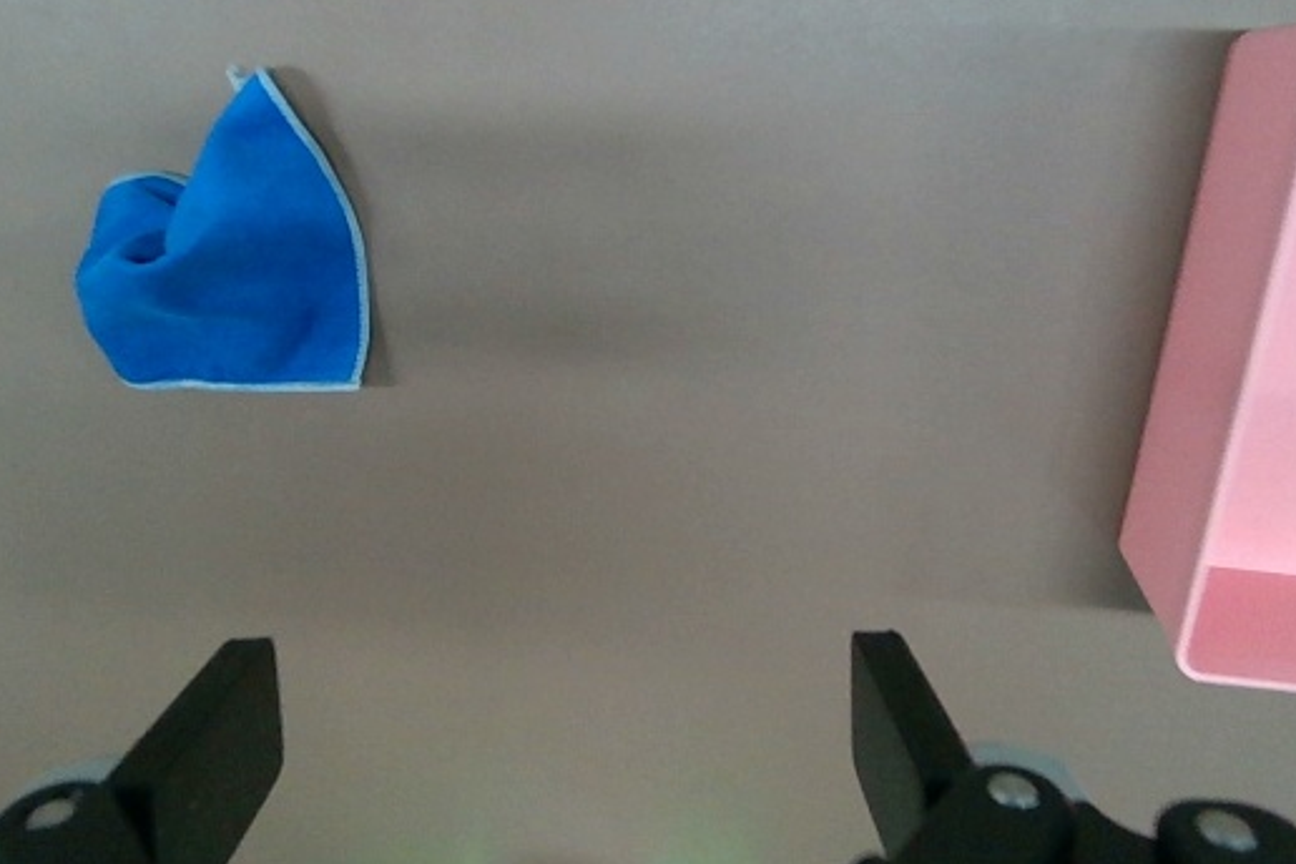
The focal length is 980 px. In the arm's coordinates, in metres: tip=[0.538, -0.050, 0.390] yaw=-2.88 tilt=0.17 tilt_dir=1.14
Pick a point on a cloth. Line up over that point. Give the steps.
Cloth: at (222, 275)
Spot straight below the gripper: (686, 222)
Error right in the image ≈ -0.250 m
Error up in the image ≈ -0.023 m
Image right, in the arm's axes = (cos(yaw), sin(yaw)) = (cos(-2.88), sin(-2.88)) = (-0.966, -0.259)
Image up, in the arm's axes = (-sin(yaw), cos(yaw)) = (0.259, -0.966)
Move = error right · image right + error up · image up = -0.250 · (-0.966, -0.259) + (-0.023) · (0.259, -0.966) = (0.236, 0.087) m
Target = tip + move = (0.538, -0.050) + (0.236, 0.087) = (0.774, 0.037) m
Length of the move = √(0.236² + 0.087²) = 0.252 m
Lined up before the move (within 0.02 m)? 0.252 ≥ 0.02, so no
